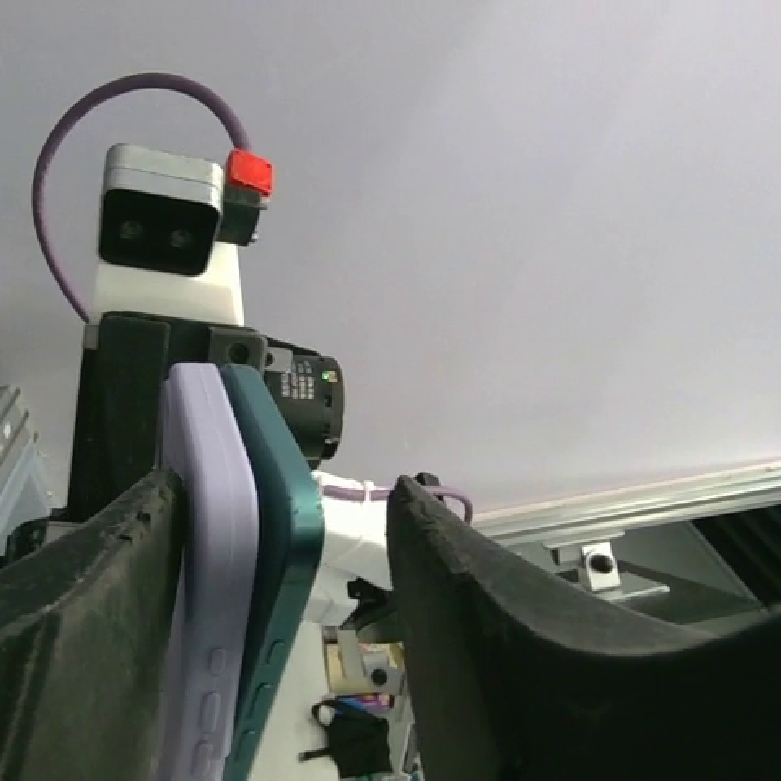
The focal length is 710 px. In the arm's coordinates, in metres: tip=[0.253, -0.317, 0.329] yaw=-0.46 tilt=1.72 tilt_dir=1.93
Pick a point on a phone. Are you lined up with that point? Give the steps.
Phone: at (283, 554)
Going straight down, the gripper lands: left of the image
Error right in the image: about 0.011 m
Error up in the image: about -0.020 m
Image right, in the arm's axes = (cos(yaw), sin(yaw)) = (cos(-0.46), sin(-0.46)) = (0.896, -0.444)
Image up, in the arm's axes = (-sin(yaw), cos(yaw)) = (0.444, 0.896)
Move = error right * image right + error up * image up = 0.011 * (0.896, -0.444) + (-0.020) * (0.444, 0.896) = (0.001, -0.023) m
New position = tip + move = (0.253, -0.317) + (0.001, -0.023) = (0.254, -0.340) m
Distance to move = sqrt(0.001^2 + (-0.023)^2) = 0.023 m
Lined up (within 0.02 m)? 0.023 >= 0.02, so no
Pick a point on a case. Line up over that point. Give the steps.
Case: at (202, 554)
Going straight down, the gripper lands: left of the image
Error right in the image: about 0.008 m
Error up in the image: about -0.021 m
Image right, in the arm's axes = (cos(yaw), sin(yaw)) = (cos(-0.46), sin(-0.46)) = (0.896, -0.444)
Image up, in the arm's axes = (-sin(yaw), cos(yaw)) = (0.444, 0.896)
Move = error right * image right + error up * image up = 0.008 * (0.896, -0.444) + (-0.021) * (0.444, 0.896) = (-0.002, -0.022) m
New position = tip + move = (0.253, -0.317) + (-0.002, -0.022) = (0.251, -0.339) m
Distance to move = sqrt((-0.002)^2 + (-0.022)^2) = 0.022 m
Lined up already (within 0.02 m)? 0.022 >= 0.02, so no
